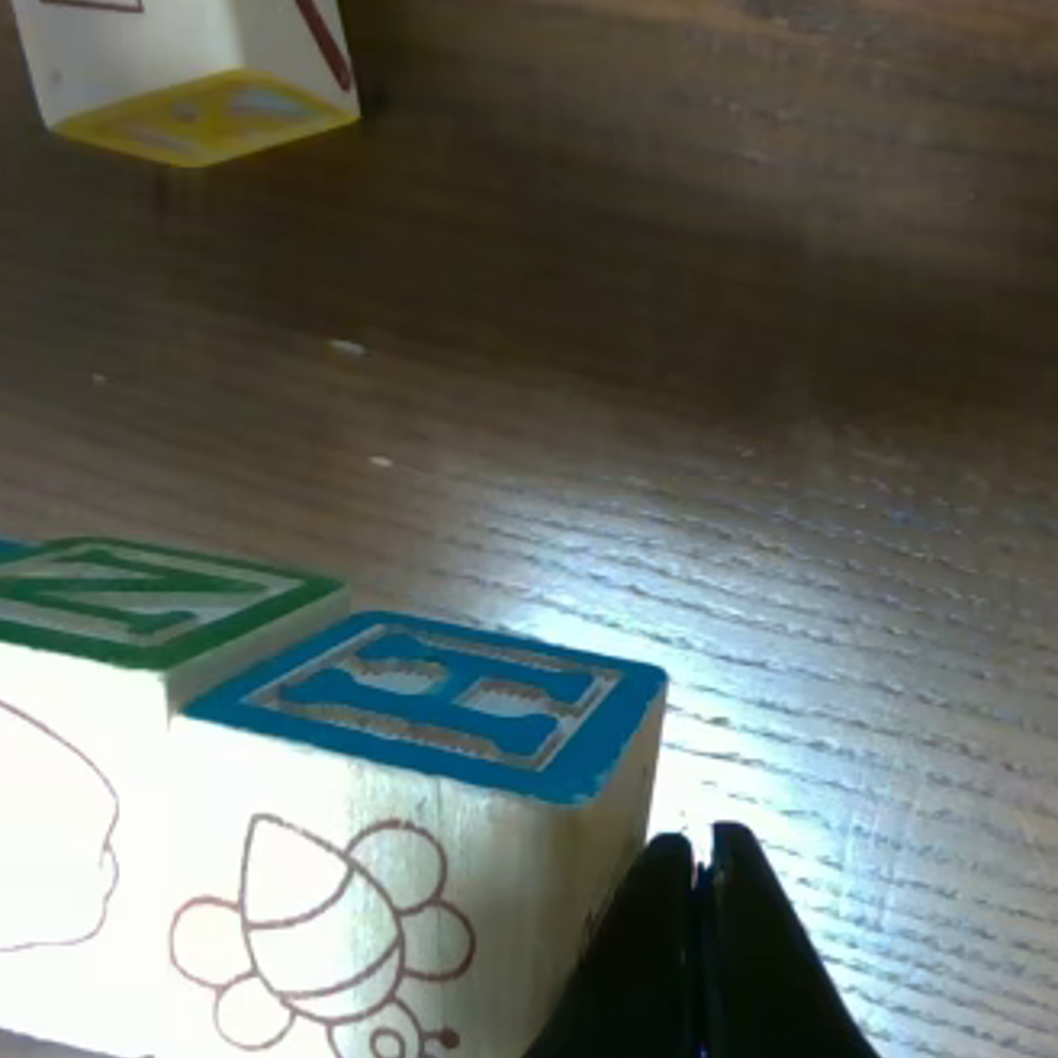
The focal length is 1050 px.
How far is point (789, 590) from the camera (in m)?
0.146
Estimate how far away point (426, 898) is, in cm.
7.6
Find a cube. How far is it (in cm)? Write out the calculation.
Position in the image: (188, 53)
Endpoints: (30, 64), (348, 64)
Apparent size = 348 − 30 = 318 px
True size ≈ 3.8 cm
Distance = focal length × true size ÷ apparent size = 1050 × 3.8 ÷ 318 = 12.5 cm
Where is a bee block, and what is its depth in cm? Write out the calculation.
Position in the image: (410, 847)
Endpoints: (181, 857), (608, 888)
Apparent size = √((608 − 181)² + (888 − 857)²) = 428 px
True size ≈ 3.3 cm
Distance = focal length × true size ÷ apparent size = 1050 × 3.3 ÷ 428 = 8.1 cm
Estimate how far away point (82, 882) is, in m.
0.081
